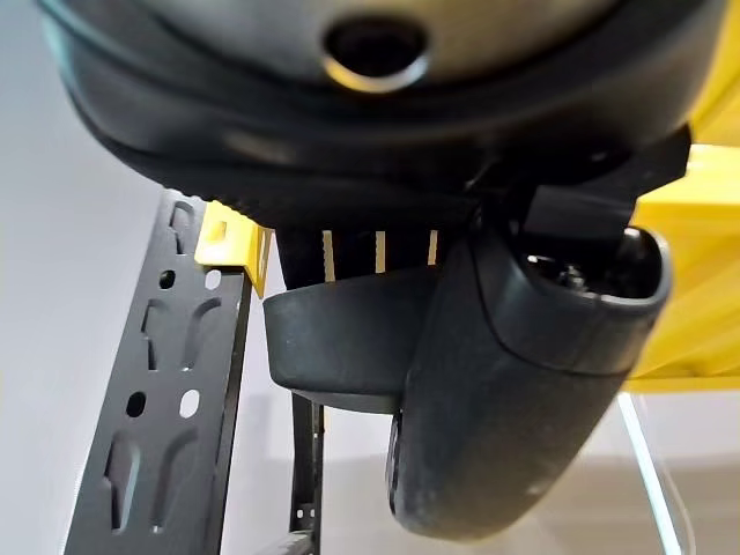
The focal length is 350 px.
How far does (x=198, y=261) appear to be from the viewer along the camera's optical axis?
180mm

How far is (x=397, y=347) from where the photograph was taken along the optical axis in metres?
0.082

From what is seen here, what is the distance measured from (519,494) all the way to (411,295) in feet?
0.156

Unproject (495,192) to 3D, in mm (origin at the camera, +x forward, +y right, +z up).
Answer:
(60, 19, 17)

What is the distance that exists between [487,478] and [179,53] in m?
0.086

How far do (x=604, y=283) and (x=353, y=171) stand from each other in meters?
0.047

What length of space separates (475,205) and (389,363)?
0.041 m

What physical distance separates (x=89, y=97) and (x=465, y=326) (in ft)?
0.214

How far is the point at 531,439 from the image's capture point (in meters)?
0.067

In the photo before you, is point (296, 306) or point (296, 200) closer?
point (296, 200)

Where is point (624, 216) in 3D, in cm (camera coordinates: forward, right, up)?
(5.9, 4.0, 1.3)

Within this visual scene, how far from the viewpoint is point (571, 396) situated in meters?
0.062

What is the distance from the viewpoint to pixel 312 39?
0.137ft

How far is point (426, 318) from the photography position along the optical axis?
2.97 inches

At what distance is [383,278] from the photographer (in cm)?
8.4

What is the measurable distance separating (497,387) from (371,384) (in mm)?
34

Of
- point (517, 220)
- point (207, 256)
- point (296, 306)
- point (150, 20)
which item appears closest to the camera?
point (150, 20)

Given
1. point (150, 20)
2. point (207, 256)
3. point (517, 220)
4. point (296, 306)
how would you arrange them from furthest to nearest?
point (207, 256), point (296, 306), point (517, 220), point (150, 20)

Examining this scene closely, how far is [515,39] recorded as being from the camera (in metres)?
0.042

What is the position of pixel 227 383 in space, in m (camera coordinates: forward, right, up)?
(0.156, -0.070, -0.040)

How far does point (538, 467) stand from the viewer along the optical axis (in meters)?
0.070

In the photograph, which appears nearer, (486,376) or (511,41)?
(511,41)
